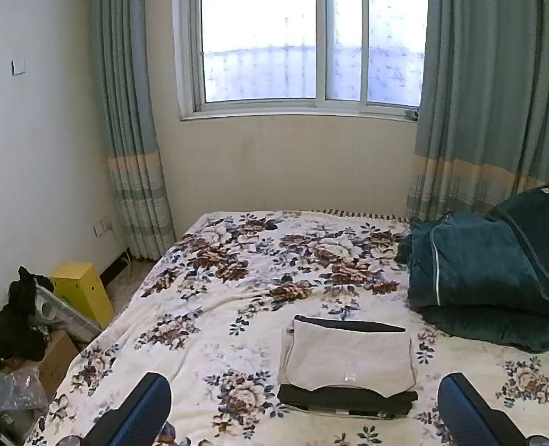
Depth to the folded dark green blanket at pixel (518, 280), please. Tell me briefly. Roughly 74 cm from the viewpoint.
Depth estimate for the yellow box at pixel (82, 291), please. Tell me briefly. Maybe 153 cm.
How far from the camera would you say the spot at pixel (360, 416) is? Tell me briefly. It's roughly 65 cm from the lens.
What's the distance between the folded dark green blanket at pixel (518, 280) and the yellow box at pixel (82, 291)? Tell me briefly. The distance is about 193 cm.
